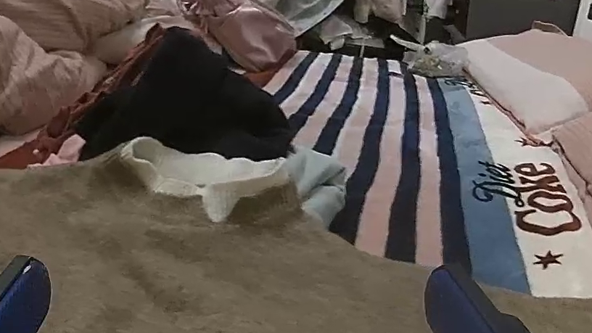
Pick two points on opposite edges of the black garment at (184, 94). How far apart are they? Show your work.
Real size ~ 12.8 cm
Edges: (184, 152), (185, 31)
Size in the image = sqrt((185 - 184)**2 + (152 - 31)**2) = 121 px
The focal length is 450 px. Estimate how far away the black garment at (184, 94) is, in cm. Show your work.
Depth = focal length * real size / size in the image = 450 * 12.8 / 121 = 47.6 cm
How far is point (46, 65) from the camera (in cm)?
70.8
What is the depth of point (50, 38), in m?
0.789
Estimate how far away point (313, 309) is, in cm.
33.7
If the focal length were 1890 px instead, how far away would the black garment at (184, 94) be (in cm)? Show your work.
Depth = focal length * real size / size in the image = 1890 * 12.8 / 121 = 199.9 cm
